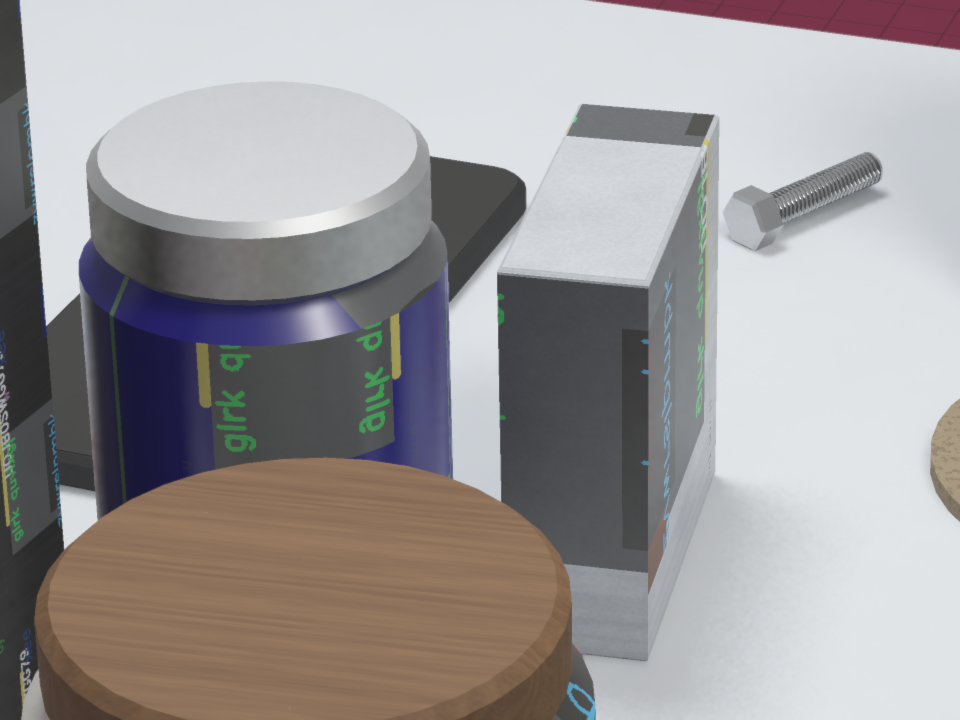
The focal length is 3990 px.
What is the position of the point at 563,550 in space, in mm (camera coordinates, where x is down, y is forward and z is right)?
(36, 758, 16)

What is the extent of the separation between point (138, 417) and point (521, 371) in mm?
110

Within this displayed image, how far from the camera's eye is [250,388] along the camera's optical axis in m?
0.641

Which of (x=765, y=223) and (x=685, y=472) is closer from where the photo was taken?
(x=685, y=472)

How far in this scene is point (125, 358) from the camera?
64.9 cm

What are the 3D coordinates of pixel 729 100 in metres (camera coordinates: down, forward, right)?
(-0.064, 0.986, 0.062)

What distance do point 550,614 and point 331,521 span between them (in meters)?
0.040

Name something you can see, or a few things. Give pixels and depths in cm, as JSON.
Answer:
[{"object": "bolt", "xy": [770, 210], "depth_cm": 91.1}]

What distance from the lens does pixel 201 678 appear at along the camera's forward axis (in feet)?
1.775

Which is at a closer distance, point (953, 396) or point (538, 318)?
point (538, 318)

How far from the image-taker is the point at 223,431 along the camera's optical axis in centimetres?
64.5

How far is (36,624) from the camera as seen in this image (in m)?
0.557

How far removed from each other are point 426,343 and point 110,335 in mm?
52

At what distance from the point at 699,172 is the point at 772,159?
18.9cm

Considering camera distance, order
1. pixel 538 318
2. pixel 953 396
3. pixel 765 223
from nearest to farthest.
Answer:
pixel 538 318 < pixel 953 396 < pixel 765 223

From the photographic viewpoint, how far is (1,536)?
25.08 inches

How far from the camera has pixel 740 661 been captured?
766mm

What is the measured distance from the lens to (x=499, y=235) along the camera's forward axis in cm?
91.7
